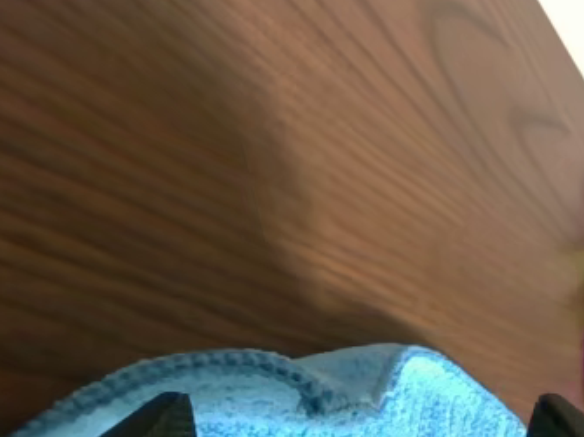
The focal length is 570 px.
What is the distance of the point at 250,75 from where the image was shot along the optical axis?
0.173m

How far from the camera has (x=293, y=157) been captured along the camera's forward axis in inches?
7.28

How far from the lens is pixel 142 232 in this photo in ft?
0.470

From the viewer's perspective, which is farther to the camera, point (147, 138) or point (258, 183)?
point (258, 183)

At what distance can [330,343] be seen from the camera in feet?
0.628

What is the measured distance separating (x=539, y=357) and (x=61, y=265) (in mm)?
291

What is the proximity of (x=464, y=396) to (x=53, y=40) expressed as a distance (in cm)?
20.7

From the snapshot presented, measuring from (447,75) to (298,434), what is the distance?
179 millimetres

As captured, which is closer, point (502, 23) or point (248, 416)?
point (248, 416)

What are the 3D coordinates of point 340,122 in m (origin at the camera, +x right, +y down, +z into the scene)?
(0.018, -0.034, 0.204)

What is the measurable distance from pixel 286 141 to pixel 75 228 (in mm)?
74

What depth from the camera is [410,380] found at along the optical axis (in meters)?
0.214

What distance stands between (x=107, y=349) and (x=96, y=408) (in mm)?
14

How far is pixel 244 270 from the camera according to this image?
6.53 inches

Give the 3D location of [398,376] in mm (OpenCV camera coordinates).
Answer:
(39, 58, 203)

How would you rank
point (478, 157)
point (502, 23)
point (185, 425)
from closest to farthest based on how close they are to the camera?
point (185, 425)
point (478, 157)
point (502, 23)

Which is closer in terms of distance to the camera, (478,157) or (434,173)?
(434,173)

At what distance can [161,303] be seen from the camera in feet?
0.478

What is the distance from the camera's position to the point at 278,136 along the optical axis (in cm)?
18.0

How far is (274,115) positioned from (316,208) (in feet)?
0.111

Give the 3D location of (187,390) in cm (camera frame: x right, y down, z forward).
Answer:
(-2.4, 4.1, 13.7)

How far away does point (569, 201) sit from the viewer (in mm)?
392

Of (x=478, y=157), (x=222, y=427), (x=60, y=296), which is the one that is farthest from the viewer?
(x=478, y=157)
